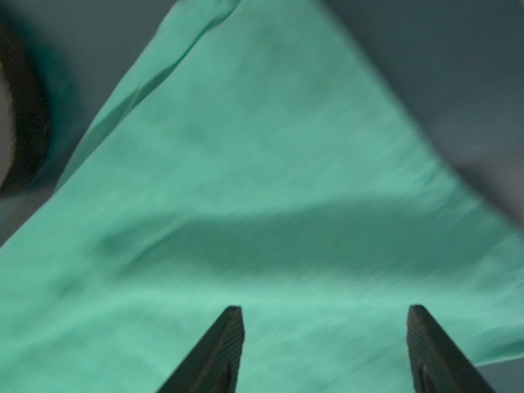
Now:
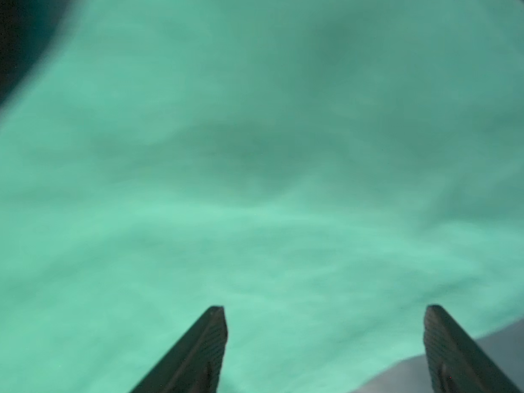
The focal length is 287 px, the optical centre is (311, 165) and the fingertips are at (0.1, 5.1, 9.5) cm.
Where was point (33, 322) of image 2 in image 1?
[44, 388]
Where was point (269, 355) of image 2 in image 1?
out of view
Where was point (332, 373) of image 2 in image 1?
out of view
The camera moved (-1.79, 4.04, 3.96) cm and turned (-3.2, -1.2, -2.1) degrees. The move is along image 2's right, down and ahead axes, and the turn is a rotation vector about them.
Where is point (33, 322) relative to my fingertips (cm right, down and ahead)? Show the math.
Match in image 1: (44, 388)
Lens distortion: small, but non-square pixels can throw off triangulation
Depth ≈ 19.7 cm
Right of the camera ≈ -19.2 cm
Down from the camera ≈ 10.1 cm
Offset = (right, down, depth) - fingertips = (-19.2, 10.1, 19.7) - (0.1, 5.1, 9.5) = (-19.3, 5.0, 10.2) cm
Would the fingertips close on that exact spot? no
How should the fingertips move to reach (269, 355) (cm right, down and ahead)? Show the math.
Match in image 1: out of view, so can't triangulate
Depth ≈ 16.7 cm
Right of the camera ≈ -2.5 cm
Down from the camera ≈ 10.3 cm
Offset = (right, down, depth) - fingertips = (-2.5, 10.3, 16.7) - (0.1, 5.1, 9.5) = (-2.6, 5.2, 7.2) cm
Would the fingertips close on that exact spot? no
